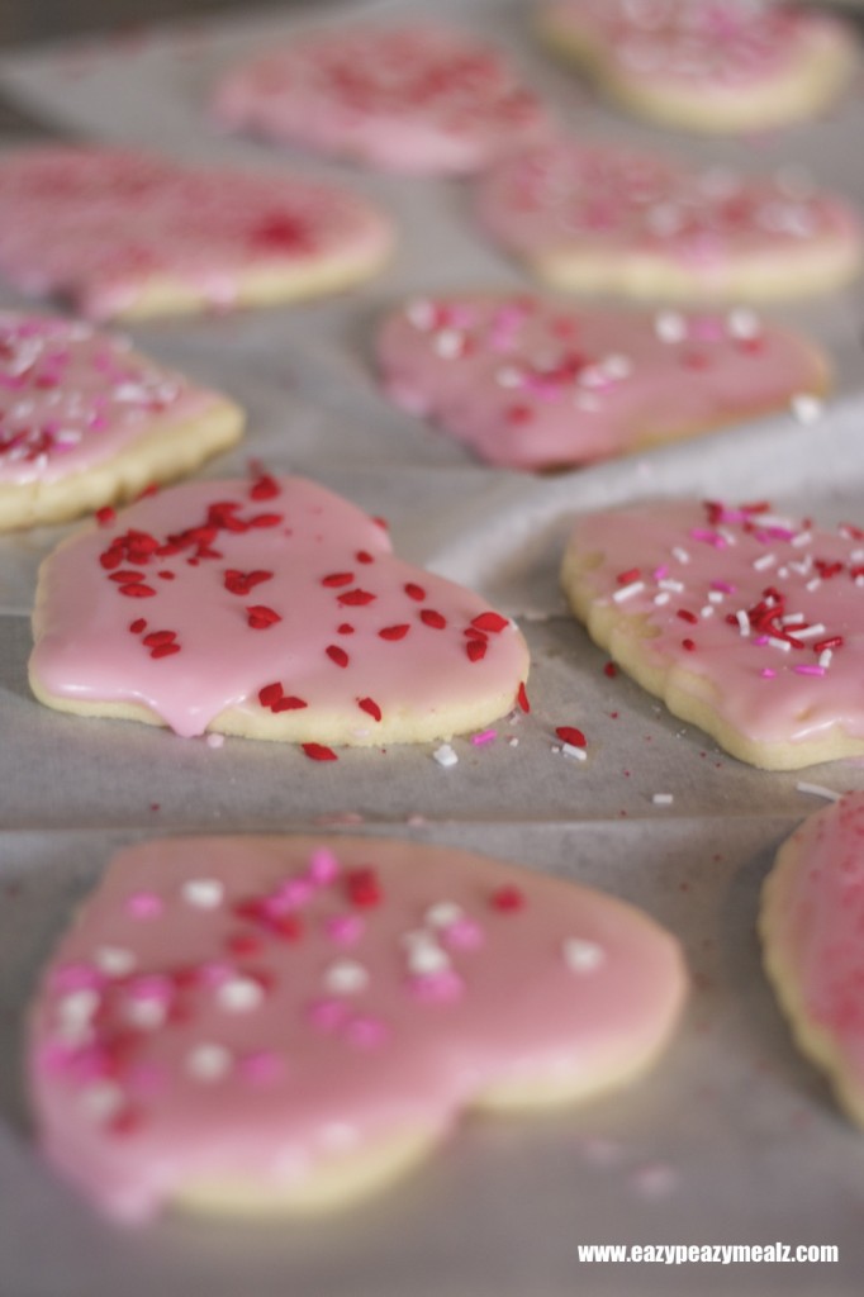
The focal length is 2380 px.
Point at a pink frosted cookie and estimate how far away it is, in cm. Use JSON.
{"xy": [326, 1013], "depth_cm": 25.0}
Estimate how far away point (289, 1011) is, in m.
0.251
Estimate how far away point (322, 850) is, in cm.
27.5
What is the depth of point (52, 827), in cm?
28.4
